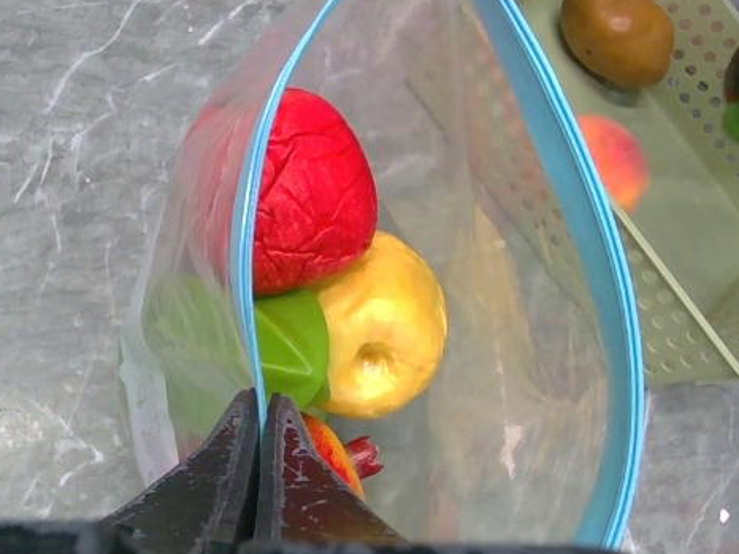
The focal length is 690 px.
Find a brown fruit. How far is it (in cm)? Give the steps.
Location: (614, 23)
Edge pixels: (562, 5), (670, 59)
Apparent size = √((670 - 562)² + (59 - 5)²) = 121 px
Physical size ≈ 8.5 cm
Distance = focal length × physical size / apparent size = 690 × 8.5 / 121 = 48.5 cm
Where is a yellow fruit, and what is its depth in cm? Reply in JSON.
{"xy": [381, 300], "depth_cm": 24.2}
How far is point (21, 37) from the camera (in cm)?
37.9
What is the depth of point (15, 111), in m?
0.368
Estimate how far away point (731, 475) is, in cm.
47.9
